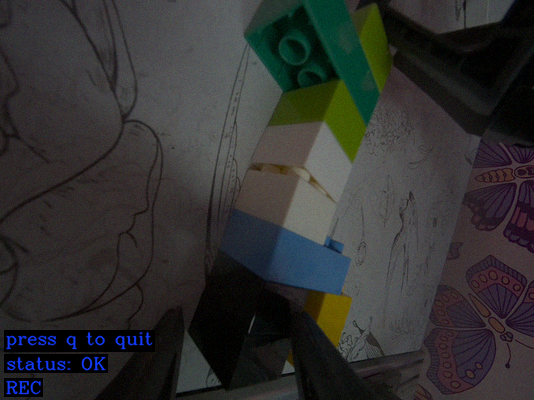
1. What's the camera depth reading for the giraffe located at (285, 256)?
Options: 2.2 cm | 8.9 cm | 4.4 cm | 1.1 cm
8.9 cm
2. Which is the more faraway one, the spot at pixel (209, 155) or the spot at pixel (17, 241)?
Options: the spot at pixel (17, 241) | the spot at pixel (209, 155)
the spot at pixel (209, 155)
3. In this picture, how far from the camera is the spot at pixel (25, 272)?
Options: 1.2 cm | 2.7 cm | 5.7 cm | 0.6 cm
5.7 cm
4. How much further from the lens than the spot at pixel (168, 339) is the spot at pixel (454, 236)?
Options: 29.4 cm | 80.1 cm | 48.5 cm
48.5 cm
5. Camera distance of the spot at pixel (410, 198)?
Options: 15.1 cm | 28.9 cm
28.9 cm
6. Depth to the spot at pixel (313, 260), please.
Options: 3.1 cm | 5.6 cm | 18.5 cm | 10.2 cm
10.2 cm
